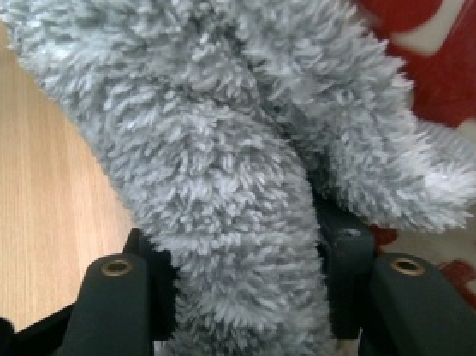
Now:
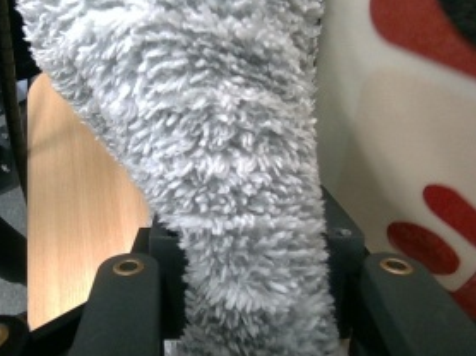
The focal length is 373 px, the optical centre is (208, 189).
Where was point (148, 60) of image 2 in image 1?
moved
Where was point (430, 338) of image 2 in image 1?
on the gripper
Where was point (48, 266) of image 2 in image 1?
out of view
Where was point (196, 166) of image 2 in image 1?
moved
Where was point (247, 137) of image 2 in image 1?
moved
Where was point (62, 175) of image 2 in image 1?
[0, 75]
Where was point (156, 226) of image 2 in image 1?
on the gripper
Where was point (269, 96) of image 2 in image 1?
moved
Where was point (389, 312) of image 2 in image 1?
on the gripper
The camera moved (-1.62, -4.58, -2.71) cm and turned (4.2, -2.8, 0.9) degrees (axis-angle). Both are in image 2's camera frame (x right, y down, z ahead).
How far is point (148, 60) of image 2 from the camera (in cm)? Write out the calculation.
Same point in image 1: it moved, so can't triangulate
Depth by eye ≈ 6.9 cm
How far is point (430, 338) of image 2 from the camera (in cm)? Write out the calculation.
Same point in image 1: it moves with the camera, so can't triangulate
Depth by eye ≈ 5.4 cm
